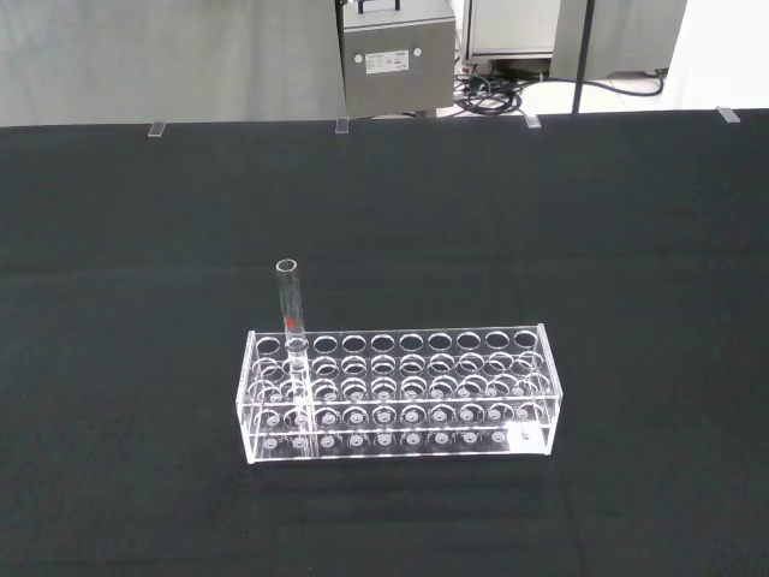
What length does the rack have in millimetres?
250 millimetres
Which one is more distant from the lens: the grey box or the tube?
the grey box
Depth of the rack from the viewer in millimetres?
604 millimetres
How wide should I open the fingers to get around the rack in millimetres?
103 millimetres
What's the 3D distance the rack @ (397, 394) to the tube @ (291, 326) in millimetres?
104 millimetres
